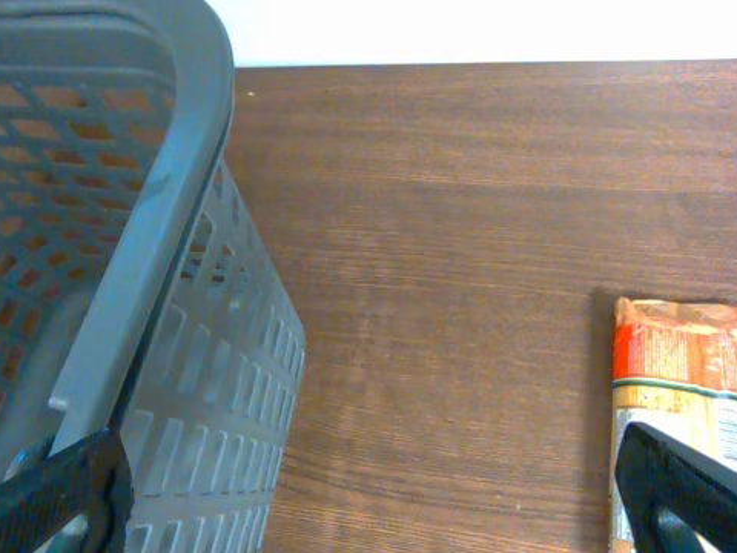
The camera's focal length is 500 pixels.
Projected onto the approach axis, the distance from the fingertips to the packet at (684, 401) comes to 18.3 cm.
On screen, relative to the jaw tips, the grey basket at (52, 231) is higher.
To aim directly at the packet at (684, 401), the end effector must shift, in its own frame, down.
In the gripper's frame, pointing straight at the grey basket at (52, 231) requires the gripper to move down.
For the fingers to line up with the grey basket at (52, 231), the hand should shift 25.4 cm left.
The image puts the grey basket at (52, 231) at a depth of 38.8 cm.
